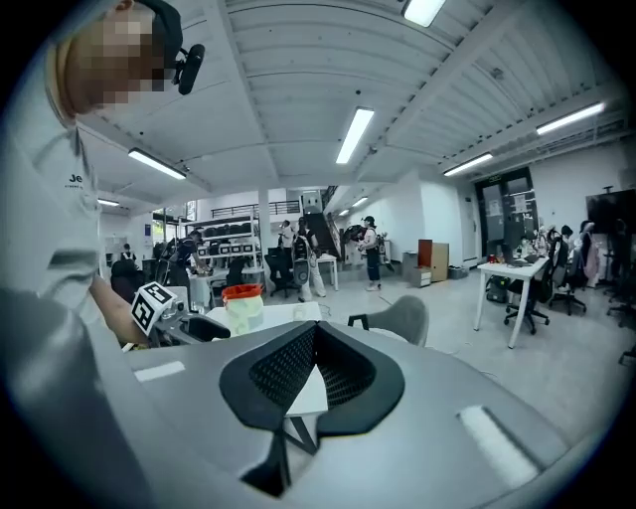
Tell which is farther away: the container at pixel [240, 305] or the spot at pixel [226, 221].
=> spot at pixel [226, 221]
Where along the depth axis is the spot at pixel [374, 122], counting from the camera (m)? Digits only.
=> 1.864
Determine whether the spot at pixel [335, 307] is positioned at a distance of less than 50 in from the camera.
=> No.
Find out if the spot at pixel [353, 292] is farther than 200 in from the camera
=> No.
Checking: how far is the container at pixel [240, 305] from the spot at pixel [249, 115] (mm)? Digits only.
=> 2067
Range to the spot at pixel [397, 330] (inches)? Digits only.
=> 32.0
